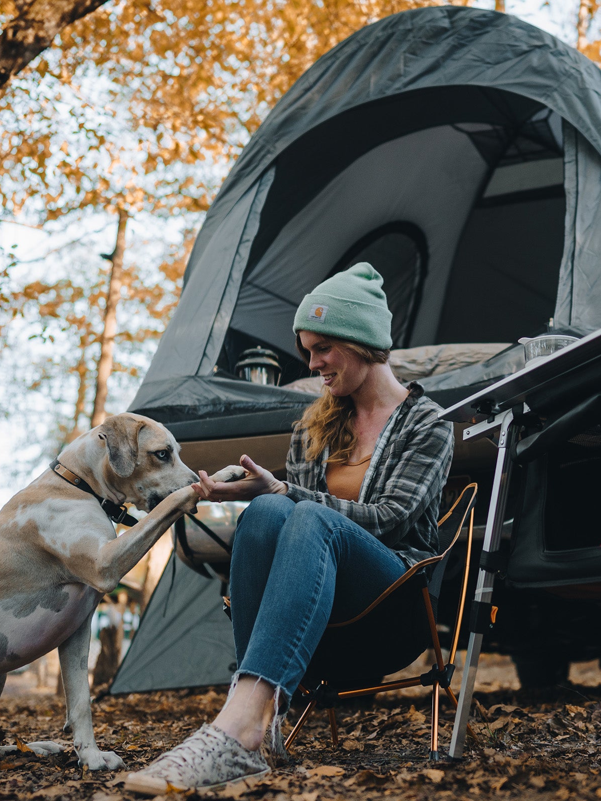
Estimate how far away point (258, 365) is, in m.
4.078
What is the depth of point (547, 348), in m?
2.086
